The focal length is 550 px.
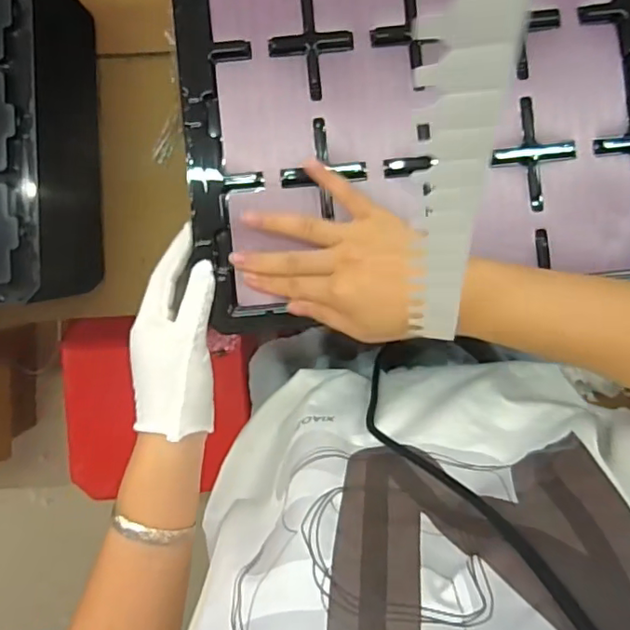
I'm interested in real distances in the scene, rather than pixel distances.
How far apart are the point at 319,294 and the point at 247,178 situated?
0.367 feet

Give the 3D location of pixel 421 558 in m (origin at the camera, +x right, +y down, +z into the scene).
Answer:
(0.051, 0.113, 0.281)

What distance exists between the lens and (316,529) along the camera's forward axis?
295 millimetres

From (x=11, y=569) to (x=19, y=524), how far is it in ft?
0.427

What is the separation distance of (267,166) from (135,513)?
0.267 meters

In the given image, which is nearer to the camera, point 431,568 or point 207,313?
point 431,568

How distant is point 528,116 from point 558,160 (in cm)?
4.2

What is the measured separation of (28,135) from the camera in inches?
19.99

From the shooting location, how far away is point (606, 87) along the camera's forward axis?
0.412 m

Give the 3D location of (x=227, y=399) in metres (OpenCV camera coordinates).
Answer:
(-0.135, 0.123, 0.876)

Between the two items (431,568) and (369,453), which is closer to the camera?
(431,568)

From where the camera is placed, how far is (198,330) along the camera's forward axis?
39.9 centimetres

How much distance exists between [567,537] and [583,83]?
33.6 cm

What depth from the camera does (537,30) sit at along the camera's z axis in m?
0.412

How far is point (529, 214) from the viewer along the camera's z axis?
423mm

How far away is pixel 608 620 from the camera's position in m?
0.226

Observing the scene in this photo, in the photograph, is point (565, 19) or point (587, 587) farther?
point (565, 19)

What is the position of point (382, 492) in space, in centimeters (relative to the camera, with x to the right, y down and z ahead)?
(3.9, 9.9, 33.5)

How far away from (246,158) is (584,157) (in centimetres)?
26.6

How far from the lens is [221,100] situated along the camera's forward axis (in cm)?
41.6

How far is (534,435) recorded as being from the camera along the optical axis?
37.6 cm

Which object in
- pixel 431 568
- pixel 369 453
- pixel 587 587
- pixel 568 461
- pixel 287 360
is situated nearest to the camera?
pixel 587 587

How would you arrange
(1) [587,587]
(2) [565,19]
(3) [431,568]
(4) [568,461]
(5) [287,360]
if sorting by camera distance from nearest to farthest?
(1) [587,587] → (3) [431,568] → (4) [568,461] → (2) [565,19] → (5) [287,360]
